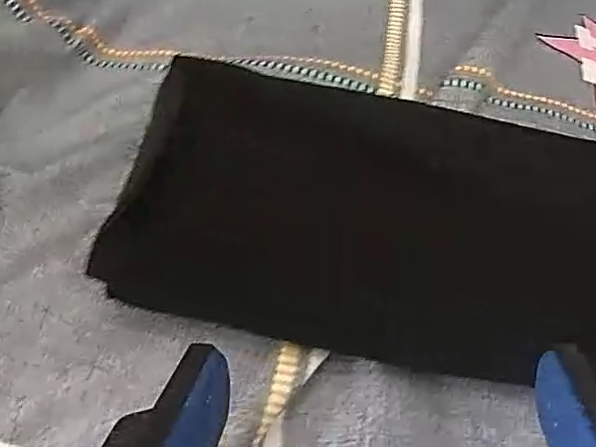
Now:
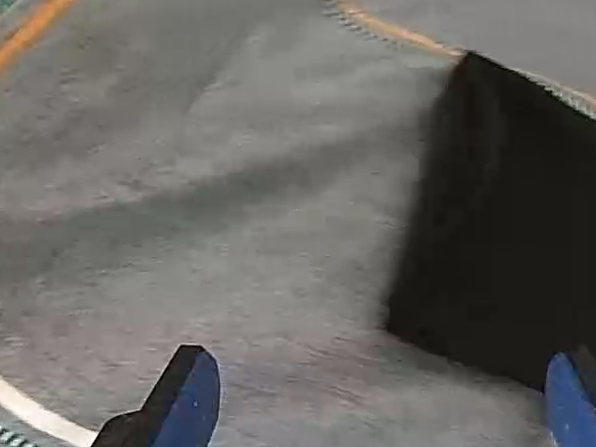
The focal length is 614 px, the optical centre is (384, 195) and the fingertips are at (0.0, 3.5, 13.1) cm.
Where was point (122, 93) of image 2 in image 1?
out of view
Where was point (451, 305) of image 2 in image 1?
[163, 271]
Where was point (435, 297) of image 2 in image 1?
[141, 266]
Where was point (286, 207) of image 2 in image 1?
[41, 220]
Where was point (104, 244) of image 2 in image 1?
out of view
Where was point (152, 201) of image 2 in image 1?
out of view
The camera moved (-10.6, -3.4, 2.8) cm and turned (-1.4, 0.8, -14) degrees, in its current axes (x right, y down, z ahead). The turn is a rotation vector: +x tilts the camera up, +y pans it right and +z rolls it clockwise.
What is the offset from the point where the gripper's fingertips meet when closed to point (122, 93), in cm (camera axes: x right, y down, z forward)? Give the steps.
Same point in image 1: out of view, so can't triangulate
Depth ~ 15.5 cm
Right of the camera ~ -7.1 cm
Down from the camera ~ -2.8 cm
From the fingertips = (right, down, depth) - fingertips = (-7.1, -2.8, 15.5) - (0.0, 3.5, 13.1) = (-7.1, -6.3, 2.4) cm
Between the fingers? no
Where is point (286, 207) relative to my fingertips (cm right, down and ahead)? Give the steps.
Same point in image 1: (41, 220)
Lens distortion: too large to triangulate
Depth ~ 18.6 cm
Right of the camera = (x - centre x) * depth / focal length = (286 - 384) * 18.6 / 614 = -3.0 cm
Down from the camera = (y - centre y) * depth / focal length = (207 - 195) * 18.6 / 614 = 0.4 cm
From the fingertips = (right, down, depth) - fingertips = (-3.0, 0.4, 18.6) - (0.0, 3.5, 13.1) = (-3.0, -3.1, 5.5) cm
Between the fingers? no
